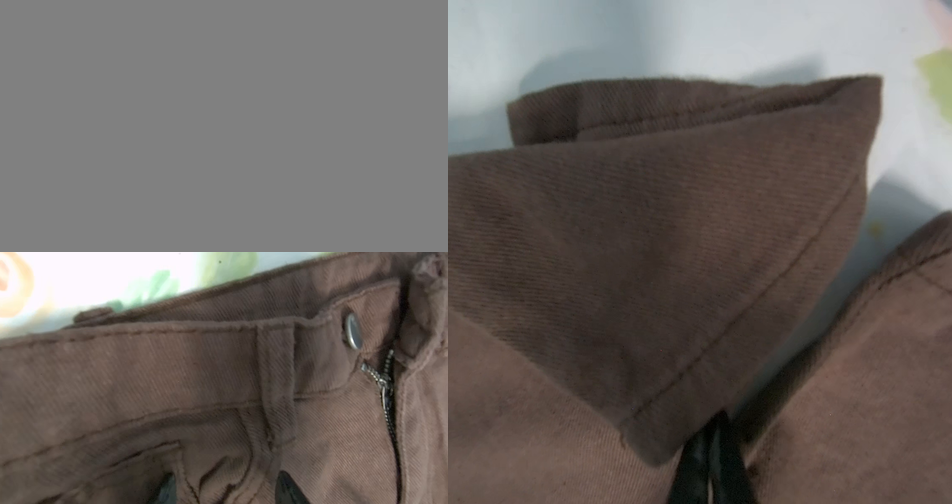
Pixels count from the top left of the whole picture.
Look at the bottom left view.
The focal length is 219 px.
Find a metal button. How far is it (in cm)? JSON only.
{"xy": [353, 335], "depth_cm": 11.2}
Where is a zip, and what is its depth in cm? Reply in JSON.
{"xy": [384, 385], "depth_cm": 12.4}
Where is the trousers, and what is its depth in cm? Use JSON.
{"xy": [258, 412], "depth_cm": 10.0}
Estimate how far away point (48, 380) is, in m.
0.077
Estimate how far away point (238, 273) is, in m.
0.100
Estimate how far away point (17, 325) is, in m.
0.078
